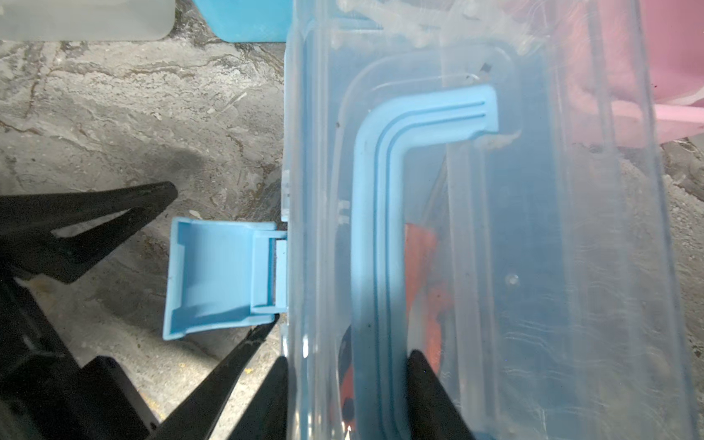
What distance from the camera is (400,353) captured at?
0.266 feet

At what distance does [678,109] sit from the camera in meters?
0.19

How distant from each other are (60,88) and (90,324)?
0.17m

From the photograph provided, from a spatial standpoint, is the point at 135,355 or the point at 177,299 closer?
the point at 177,299

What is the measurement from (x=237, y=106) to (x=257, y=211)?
0.08 meters

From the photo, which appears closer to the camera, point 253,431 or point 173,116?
point 253,431

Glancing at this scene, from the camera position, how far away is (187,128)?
221 millimetres

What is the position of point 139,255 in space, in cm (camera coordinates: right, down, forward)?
(-15.7, 2.4, 20.6)

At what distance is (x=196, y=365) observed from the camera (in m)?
0.20

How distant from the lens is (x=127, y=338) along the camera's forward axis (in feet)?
0.65

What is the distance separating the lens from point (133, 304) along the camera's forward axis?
0.662ft

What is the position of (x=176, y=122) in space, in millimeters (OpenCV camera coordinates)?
(-141, -73, 221)

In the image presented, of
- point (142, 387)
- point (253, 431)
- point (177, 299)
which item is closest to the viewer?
point (253, 431)

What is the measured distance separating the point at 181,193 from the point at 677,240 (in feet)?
1.38

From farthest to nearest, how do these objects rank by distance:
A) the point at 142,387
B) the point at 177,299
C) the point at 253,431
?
1. the point at 142,387
2. the point at 177,299
3. the point at 253,431

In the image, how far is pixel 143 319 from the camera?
0.20 metres

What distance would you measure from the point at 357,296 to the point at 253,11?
0.738ft

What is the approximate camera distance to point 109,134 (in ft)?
0.70

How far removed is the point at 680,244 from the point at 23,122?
547mm

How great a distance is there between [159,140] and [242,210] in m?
0.08

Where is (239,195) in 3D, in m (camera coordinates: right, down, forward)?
(-0.088, -0.018, 0.217)

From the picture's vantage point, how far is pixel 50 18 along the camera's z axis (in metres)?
0.21
